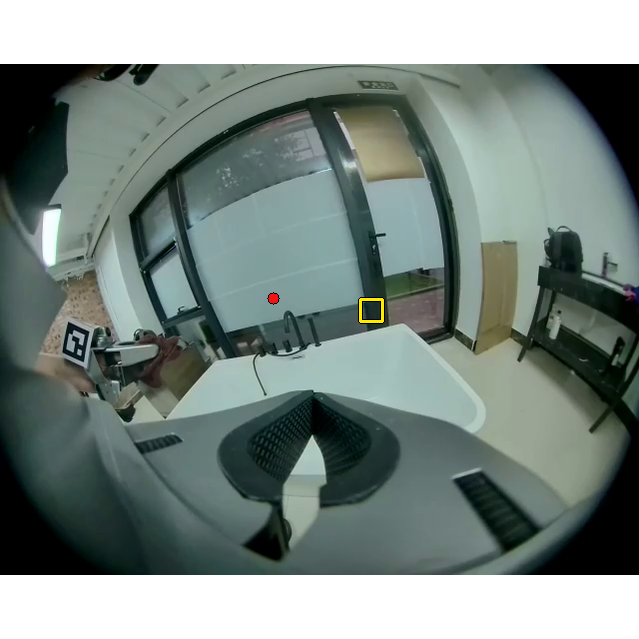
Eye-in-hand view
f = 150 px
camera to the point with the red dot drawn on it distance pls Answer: Roughly 1.34 m.
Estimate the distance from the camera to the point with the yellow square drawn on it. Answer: Roughly 1.30 m.
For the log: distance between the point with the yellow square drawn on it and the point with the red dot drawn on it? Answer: Roughly 0.90 m.
